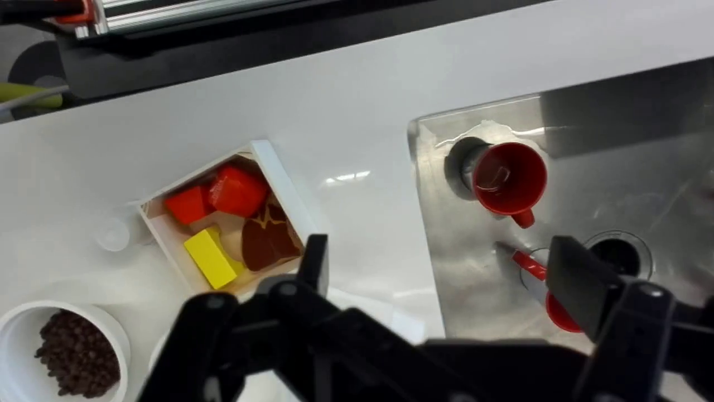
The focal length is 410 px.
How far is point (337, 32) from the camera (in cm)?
45.7
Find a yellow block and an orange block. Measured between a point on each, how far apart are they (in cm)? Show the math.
Yellow block: at (211, 259), depth ≈ 42.3 cm
Orange block: at (189, 205), depth ≈ 41.1 cm
Gap across the image ≈ 5.9 cm
Depth gap = 42.3 - 41.1 = 1.2 cm
Total distance = sqrt(gap across the image^2 + depth gap^2) = sqrt(5.9^2 + 1.2^2) = 6.0 cm
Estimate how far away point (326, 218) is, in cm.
45.2
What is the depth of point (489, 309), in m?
0.605
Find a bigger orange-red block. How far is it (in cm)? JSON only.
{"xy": [239, 190], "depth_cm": 39.6}
